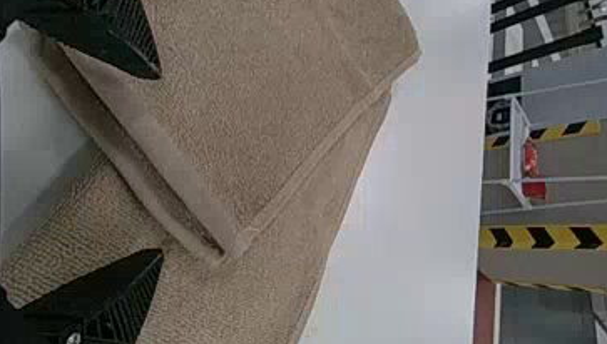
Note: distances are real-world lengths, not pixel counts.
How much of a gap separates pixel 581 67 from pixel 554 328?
2852mm

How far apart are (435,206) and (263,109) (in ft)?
0.912

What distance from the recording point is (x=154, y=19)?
207 millimetres

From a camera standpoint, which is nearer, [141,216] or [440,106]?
[141,216]

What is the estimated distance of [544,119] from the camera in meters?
2.208

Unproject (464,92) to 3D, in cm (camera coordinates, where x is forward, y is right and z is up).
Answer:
(56.0, 24.9, 12.4)

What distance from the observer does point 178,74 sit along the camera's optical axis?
0.212m

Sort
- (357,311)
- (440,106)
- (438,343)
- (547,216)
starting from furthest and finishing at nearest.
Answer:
(547,216)
(440,106)
(438,343)
(357,311)

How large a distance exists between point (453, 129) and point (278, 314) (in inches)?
15.27

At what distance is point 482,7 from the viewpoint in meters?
0.689

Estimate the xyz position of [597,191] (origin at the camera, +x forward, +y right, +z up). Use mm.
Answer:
(1832, 1493, -97)

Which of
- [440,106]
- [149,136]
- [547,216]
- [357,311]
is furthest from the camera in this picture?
[547,216]

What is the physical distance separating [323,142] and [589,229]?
205.2cm

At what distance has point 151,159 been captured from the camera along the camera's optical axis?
0.188 metres

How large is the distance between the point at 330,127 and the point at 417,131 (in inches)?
7.08

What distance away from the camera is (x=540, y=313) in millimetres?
3518

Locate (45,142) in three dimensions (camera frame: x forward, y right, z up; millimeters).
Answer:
(169, -121, 14)

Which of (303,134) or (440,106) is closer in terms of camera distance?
(303,134)

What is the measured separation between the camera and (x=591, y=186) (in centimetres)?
186.1

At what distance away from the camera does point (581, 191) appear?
74.03 inches

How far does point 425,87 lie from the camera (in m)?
0.467

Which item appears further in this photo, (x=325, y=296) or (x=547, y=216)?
(x=547, y=216)
